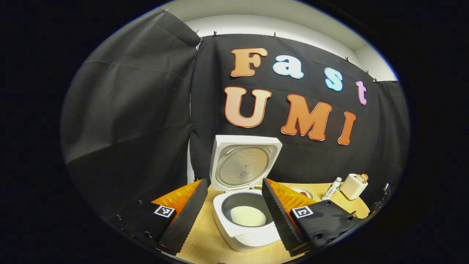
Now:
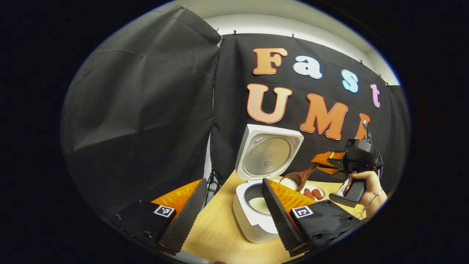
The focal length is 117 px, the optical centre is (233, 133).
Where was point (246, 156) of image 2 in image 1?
[218, 168]
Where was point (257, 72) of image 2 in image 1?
[234, 74]
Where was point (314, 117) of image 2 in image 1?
[296, 118]
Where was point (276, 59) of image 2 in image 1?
[255, 60]
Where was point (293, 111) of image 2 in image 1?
[273, 113]
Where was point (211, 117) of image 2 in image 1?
[189, 124]
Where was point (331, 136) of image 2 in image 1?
[314, 137]
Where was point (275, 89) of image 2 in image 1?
[254, 92]
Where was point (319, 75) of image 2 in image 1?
[301, 75]
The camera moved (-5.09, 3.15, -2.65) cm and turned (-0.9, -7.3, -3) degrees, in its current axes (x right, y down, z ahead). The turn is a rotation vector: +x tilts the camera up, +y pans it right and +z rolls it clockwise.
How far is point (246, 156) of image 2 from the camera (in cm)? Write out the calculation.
Same point in image 1: (218, 168)
Lens distortion: too large to triangulate
Estimated depth ~ 38.7 cm
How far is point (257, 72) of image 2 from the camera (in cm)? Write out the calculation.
Same point in image 1: (234, 74)
Lens distortion: too large to triangulate
Estimated depth ~ 78.6 cm
